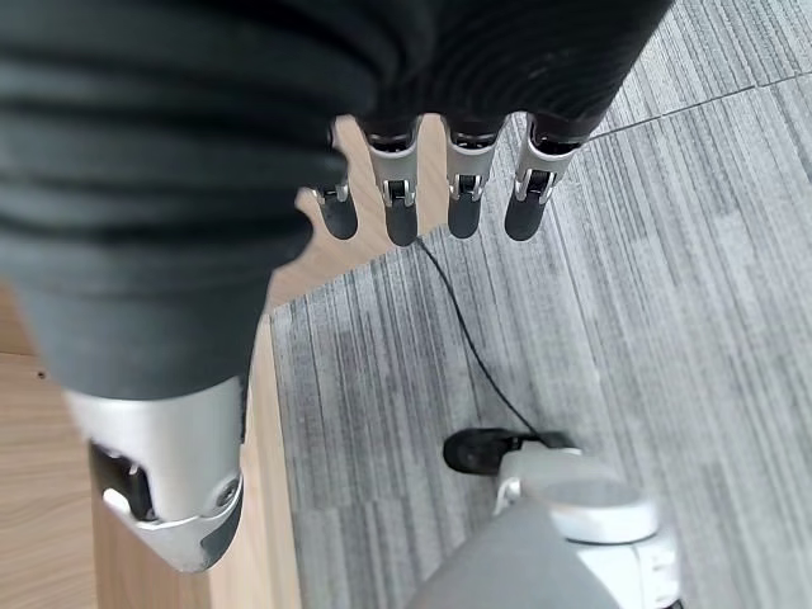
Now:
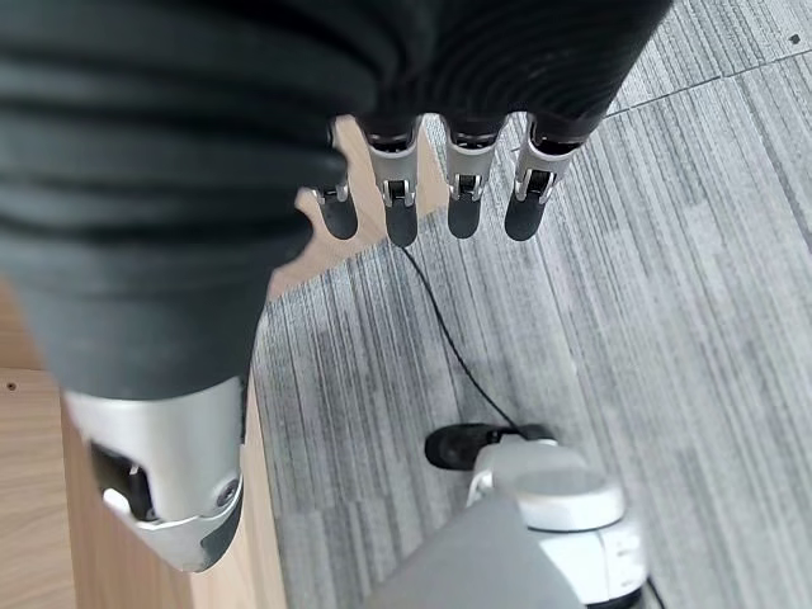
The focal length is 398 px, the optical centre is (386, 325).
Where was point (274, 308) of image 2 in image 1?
[298, 307]
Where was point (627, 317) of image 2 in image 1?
[654, 327]
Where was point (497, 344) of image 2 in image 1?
[519, 350]
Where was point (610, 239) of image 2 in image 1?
[638, 247]
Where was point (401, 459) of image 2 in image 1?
[419, 461]
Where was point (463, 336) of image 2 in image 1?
[485, 341]
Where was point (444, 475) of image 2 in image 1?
[462, 478]
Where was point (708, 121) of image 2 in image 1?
[742, 130]
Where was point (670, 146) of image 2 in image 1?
[702, 155]
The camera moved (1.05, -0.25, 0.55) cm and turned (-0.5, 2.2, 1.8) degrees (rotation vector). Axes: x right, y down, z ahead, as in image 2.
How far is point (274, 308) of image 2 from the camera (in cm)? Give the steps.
Same point in image 1: (298, 307)
Lens distortion: small
With the camera's turn undone = (298, 307) rotated by (0.5, -2.2, -1.8) degrees = (281, 306)
Shift in x = 281 - 274 = 7 px, too small to triangulate
Estimated depth ≈ 72.2 cm
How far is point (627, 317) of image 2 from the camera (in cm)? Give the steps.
Same point in image 1: (654, 327)
Lens distortion: small
With the camera's turn undone = (654, 327) rotated by (0.5, -2.2, -1.8) degrees = (632, 316)
Shift in x = 632 - 627 = 5 px, too small to triangulate
Estimated depth ≈ 56.2 cm
